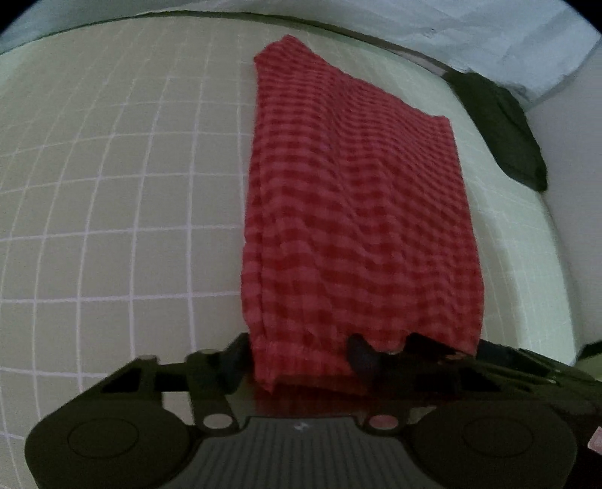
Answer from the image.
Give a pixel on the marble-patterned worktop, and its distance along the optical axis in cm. Not found.
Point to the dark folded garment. (504, 127)
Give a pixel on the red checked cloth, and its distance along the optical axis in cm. (358, 210), 22 centimeters
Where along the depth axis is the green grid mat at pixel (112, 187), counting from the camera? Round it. 16 centimeters.
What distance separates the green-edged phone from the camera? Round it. Green-edged phone not found.
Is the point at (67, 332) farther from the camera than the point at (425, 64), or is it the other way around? The point at (425, 64).
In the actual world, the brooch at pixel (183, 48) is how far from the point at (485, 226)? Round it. Can't see any brooch.
